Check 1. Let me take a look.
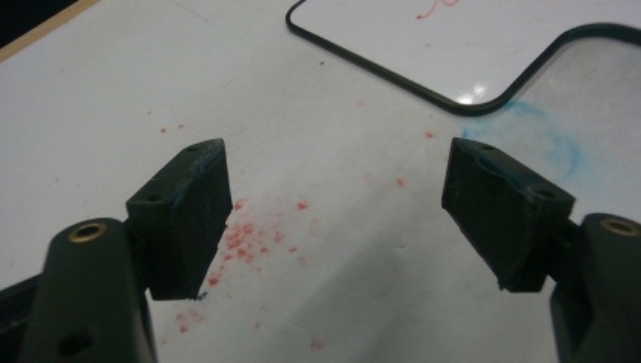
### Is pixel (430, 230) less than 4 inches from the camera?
no

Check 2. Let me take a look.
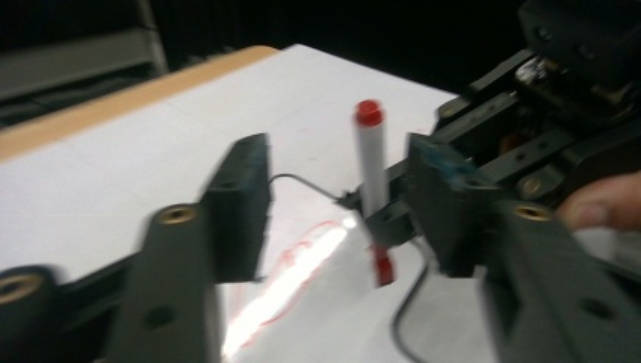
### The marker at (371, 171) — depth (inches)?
5.3

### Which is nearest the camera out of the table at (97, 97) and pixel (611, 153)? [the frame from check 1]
pixel (611, 153)

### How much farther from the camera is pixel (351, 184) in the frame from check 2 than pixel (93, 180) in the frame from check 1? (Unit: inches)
5.0

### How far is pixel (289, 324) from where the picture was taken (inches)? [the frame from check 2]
8.2

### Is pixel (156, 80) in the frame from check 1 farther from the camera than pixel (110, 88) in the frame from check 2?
no

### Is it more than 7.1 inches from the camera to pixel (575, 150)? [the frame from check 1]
no

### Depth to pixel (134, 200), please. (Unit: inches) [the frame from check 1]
2.9

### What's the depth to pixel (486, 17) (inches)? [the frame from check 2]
26.1

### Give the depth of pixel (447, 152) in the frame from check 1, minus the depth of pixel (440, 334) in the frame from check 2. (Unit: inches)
-2.5

